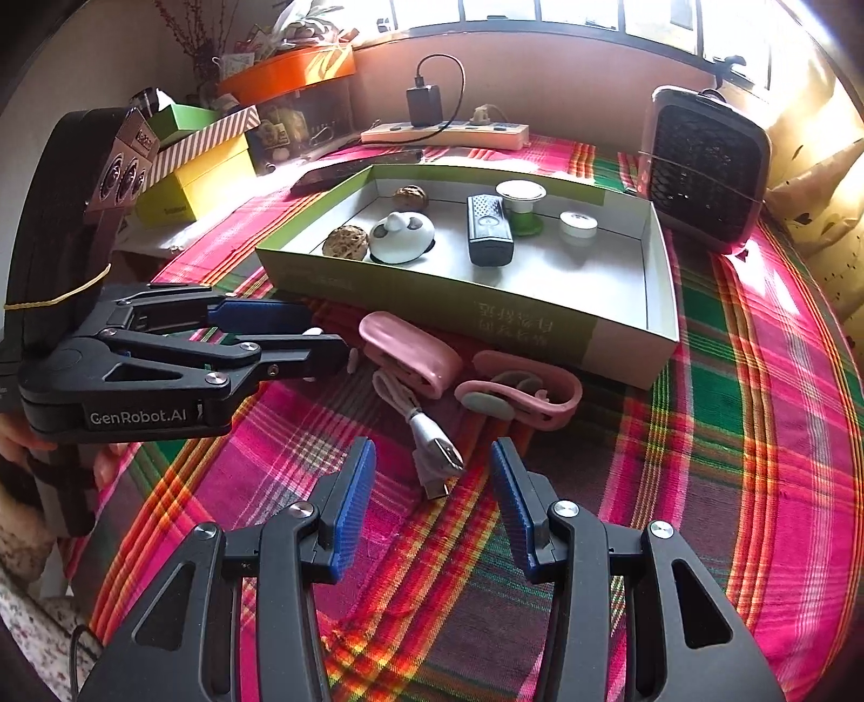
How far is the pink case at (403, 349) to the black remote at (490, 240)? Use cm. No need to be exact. approximately 9 centimeters
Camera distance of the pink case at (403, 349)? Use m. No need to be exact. approximately 0.14 meters
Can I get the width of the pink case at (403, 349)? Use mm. approximately 22 millimeters
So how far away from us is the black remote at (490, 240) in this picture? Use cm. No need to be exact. approximately 18 centimeters
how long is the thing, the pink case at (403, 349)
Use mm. approximately 48 millimeters
